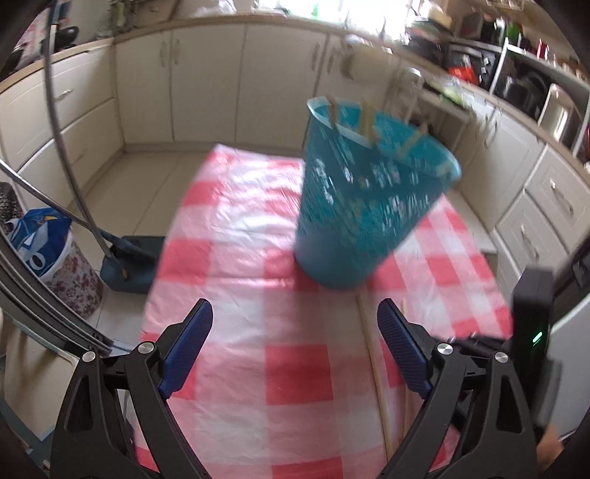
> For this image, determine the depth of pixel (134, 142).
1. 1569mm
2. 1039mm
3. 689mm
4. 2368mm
2.
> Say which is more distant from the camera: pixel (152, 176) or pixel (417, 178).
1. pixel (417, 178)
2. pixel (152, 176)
2.
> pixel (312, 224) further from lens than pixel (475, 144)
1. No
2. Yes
1.
